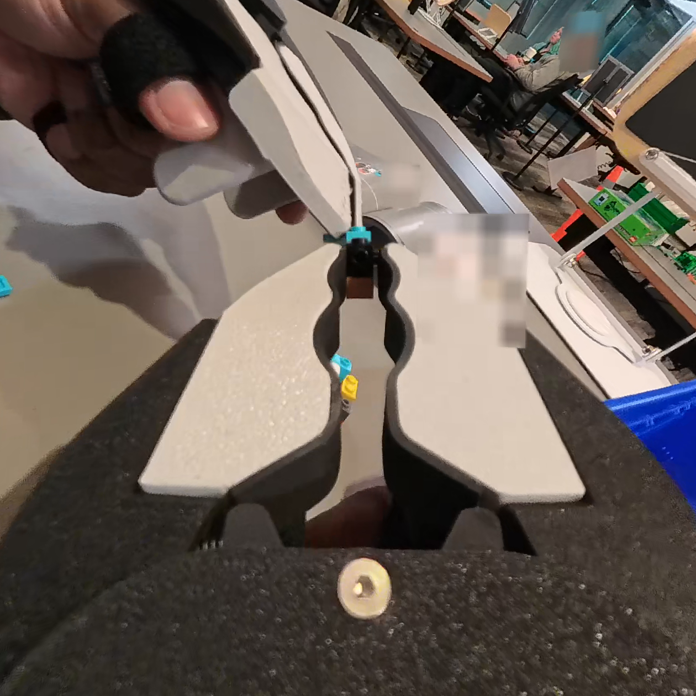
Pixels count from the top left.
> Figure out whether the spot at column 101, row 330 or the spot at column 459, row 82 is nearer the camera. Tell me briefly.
Closer: the spot at column 101, row 330
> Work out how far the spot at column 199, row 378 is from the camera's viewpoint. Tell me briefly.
8.4 centimeters or so.
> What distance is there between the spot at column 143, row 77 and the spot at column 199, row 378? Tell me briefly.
10.2 centimeters
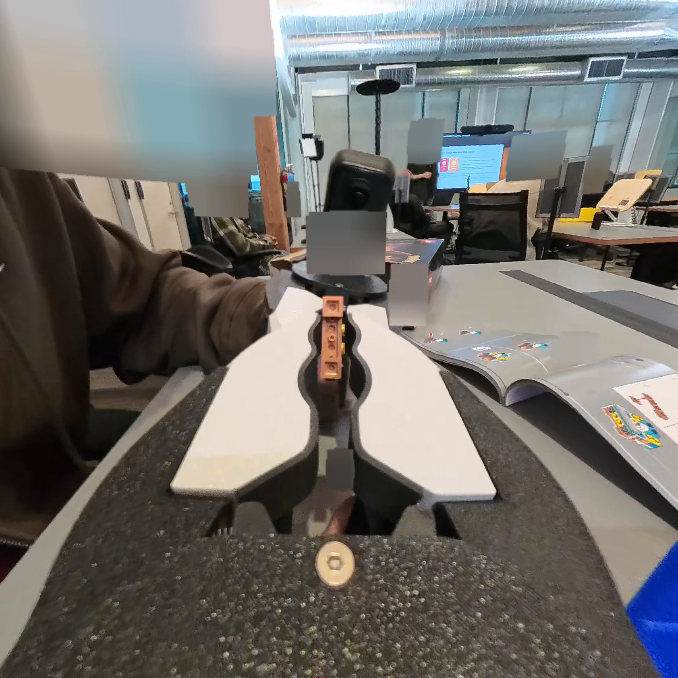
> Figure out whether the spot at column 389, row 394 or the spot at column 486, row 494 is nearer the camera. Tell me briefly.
Closer: the spot at column 486, row 494
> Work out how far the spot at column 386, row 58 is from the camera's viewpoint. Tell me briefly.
441.6 centimeters or so.
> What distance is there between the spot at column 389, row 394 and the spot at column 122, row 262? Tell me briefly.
34.8 centimeters
